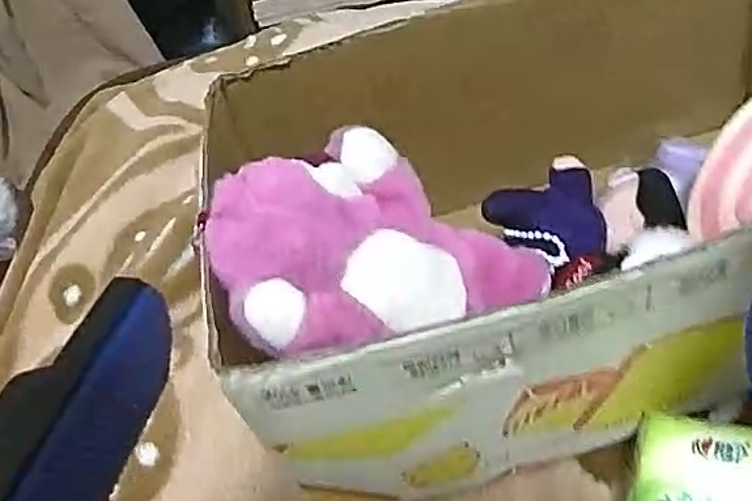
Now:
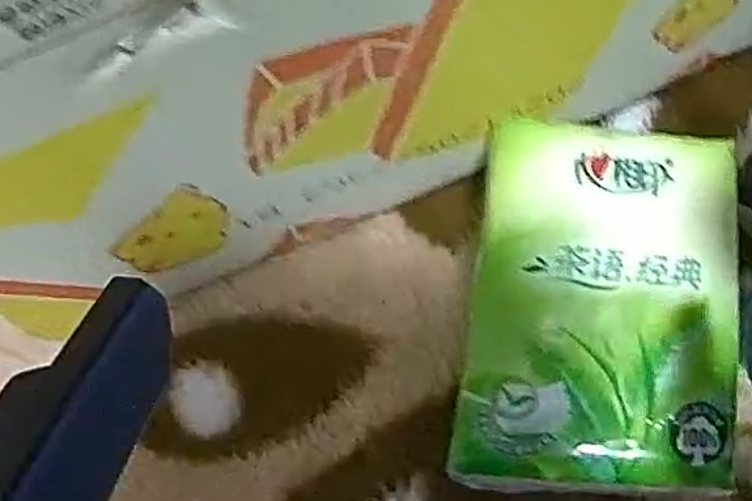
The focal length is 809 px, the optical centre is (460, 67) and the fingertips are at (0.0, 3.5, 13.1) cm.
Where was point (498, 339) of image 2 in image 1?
out of view
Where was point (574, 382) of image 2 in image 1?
out of view
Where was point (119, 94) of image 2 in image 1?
[447, 400]
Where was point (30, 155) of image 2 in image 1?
[382, 425]
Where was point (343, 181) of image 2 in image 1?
[551, 442]
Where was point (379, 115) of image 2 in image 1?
[582, 410]
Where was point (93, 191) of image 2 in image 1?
[409, 444]
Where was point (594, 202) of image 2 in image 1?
[700, 466]
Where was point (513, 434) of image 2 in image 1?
out of view
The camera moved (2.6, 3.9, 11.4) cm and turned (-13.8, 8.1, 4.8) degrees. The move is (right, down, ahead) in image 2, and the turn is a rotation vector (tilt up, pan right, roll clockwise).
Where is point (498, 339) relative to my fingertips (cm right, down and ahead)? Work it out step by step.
In image 1: out of view, so can't triangulate
Depth by eye: about 14.1 cm
Right of the camera: about 0.7 cm
Down from the camera: about 4.9 cm
Offset = (right, down, depth) - fingertips = (0.7, 4.9, 14.1) - (0.0, 3.5, 13.1) = (0.7, 1.4, 1.0) cm
Between the fingers? maybe
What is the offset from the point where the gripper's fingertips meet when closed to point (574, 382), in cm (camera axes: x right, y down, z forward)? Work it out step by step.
In image 1: out of view, so can't triangulate
Depth by eye: about 13.5 cm
Right of the camera: about 2.0 cm
Down from the camera: about 5.6 cm
Offset = (right, down, depth) - fingertips = (2.0, 5.6, 13.5) - (0.0, 3.5, 13.1) = (2.0, 2.1, 0.4) cm
Between the fingers? no
